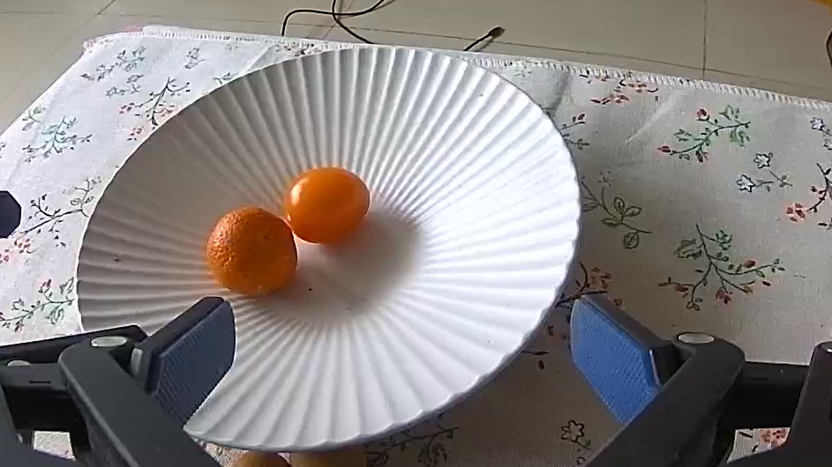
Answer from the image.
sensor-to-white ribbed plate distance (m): 0.248
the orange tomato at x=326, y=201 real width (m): 0.033
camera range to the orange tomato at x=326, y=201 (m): 0.275
